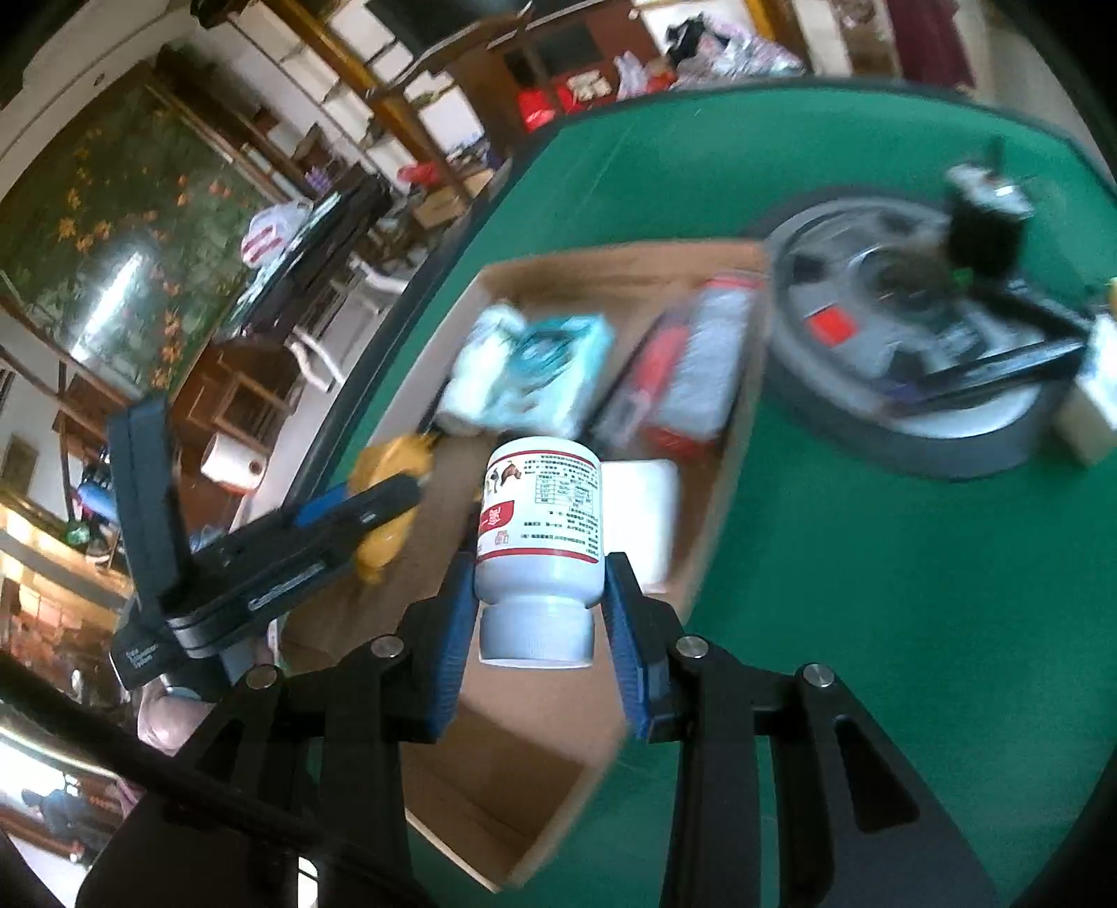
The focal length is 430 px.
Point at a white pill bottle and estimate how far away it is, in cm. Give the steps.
Position in the image: (541, 559)
Opposite edges: (476, 549), (603, 556)
Apparent size = sqrt((603 - 476)**2 + (556 - 549)**2) = 127 px
Actual size ~ 3.4 cm
Distance from the camera = focal length * actual size / apparent size = 430 * 3.4 / 127 = 11.5 cm
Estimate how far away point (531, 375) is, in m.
0.218
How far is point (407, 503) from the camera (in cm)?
19.1
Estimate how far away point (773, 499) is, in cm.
15.2
